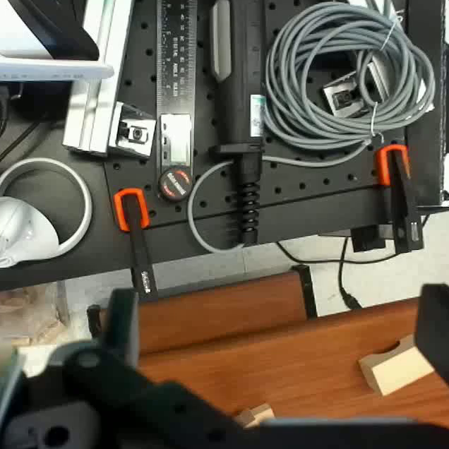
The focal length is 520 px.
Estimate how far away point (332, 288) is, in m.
1.350
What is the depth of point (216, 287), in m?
1.240
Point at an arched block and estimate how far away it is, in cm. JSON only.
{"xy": [396, 368], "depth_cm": 48.8}
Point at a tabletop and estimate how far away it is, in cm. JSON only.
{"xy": [318, 370], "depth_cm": 50.8}
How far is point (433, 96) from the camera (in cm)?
53.1
